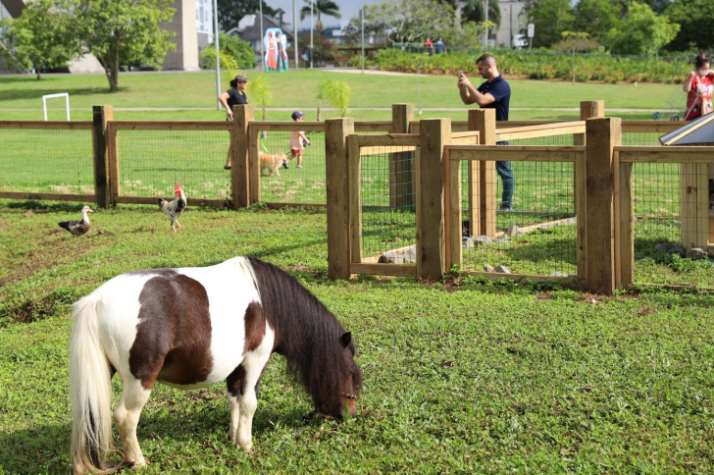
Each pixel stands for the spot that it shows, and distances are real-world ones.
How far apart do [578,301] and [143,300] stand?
4.32 metres

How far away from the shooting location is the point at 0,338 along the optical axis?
680cm

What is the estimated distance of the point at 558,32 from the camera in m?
72.7

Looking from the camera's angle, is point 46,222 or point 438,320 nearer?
point 438,320

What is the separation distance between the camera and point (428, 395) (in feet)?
16.2

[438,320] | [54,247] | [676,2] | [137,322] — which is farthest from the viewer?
[676,2]

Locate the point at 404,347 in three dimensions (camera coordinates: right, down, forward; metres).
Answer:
(0.34, 0.79, 5.85)

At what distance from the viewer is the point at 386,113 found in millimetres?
30312

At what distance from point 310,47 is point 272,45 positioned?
14.5 metres

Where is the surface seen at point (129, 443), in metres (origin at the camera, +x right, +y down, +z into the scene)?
(-1.10, 1.00, 3.95)

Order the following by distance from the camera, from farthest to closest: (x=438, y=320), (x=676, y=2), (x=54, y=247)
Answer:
(x=676, y=2), (x=54, y=247), (x=438, y=320)

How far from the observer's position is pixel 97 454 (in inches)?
153

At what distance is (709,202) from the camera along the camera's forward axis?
868cm

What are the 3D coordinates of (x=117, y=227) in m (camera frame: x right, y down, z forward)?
(-3.34, -0.14, 11.33)

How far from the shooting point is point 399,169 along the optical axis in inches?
464

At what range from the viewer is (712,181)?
9102mm

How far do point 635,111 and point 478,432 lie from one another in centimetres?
2763

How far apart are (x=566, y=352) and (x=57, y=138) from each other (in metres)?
19.6

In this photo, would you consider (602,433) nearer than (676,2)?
Yes

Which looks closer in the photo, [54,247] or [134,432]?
[134,432]

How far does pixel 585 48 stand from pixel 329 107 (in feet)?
100

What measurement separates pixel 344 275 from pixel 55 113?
91.3ft

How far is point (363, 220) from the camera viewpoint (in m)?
11.3
